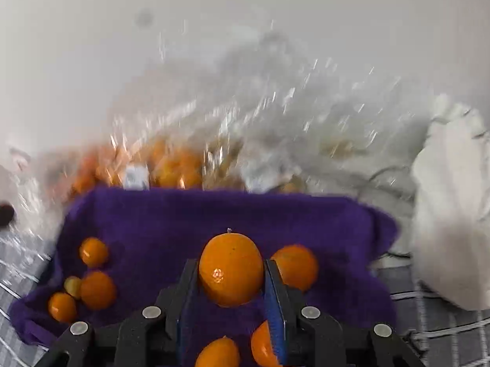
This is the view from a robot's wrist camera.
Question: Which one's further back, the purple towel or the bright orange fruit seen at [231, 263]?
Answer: the purple towel

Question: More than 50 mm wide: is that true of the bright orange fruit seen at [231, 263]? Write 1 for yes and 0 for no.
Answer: 0

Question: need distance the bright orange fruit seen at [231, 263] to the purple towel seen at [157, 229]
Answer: about 187 mm

